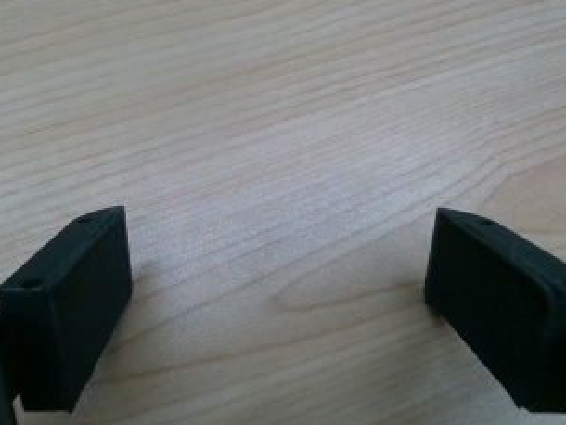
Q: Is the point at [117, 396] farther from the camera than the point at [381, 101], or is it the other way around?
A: point at [381, 101]
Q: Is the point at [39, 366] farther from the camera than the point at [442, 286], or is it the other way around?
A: point at [442, 286]
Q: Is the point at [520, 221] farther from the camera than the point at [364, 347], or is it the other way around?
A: point at [520, 221]
